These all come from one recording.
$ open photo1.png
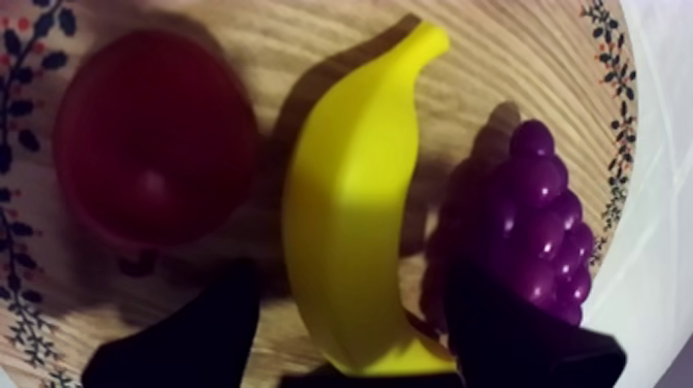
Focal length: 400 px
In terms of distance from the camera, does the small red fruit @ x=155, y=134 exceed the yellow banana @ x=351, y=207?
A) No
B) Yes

A

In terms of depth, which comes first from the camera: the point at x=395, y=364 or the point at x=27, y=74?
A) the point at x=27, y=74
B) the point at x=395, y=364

A

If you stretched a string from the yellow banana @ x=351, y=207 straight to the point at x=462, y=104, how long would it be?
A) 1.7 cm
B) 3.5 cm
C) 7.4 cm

C

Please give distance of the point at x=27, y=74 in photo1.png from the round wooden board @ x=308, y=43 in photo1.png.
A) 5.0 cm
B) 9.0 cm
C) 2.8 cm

B

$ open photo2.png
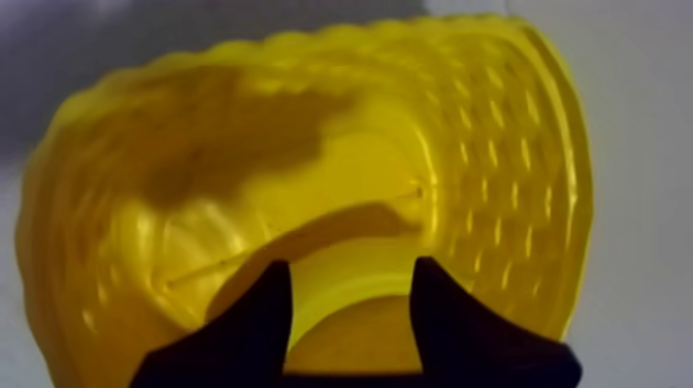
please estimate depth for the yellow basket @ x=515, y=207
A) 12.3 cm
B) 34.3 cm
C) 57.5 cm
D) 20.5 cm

D

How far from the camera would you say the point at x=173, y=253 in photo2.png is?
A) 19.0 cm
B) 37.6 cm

A

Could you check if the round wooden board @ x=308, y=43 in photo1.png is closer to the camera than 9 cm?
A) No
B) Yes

A

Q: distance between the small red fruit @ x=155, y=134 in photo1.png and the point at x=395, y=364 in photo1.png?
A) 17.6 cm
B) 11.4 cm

B

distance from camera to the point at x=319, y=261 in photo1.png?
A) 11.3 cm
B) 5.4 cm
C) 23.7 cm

A

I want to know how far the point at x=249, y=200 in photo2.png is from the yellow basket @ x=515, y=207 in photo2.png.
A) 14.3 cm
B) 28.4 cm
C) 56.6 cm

A

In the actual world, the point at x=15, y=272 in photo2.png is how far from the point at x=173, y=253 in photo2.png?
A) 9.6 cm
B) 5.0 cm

A

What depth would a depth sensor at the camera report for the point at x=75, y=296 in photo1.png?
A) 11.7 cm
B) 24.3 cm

A

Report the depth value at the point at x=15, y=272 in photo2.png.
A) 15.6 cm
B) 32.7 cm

A

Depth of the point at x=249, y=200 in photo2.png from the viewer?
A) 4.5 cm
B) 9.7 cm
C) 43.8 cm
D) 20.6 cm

D

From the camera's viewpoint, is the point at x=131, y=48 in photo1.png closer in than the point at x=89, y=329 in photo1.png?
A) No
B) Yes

B

